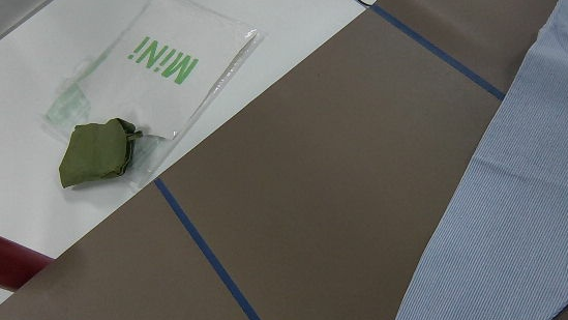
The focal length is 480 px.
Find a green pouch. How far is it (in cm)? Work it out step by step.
Position in the image: (99, 151)
Endpoints: (63, 158), (133, 143)
Size in pixels = √((133 − 63)² + (158 − 143)²) = 72 px
True size ≈ 12.6 cm
Depth = focal length × true size ÷ size in pixels = 480 × 12.6 ÷ 72 = 84.0 cm
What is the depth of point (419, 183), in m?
0.572
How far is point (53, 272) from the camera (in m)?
0.637
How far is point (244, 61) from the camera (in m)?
0.862
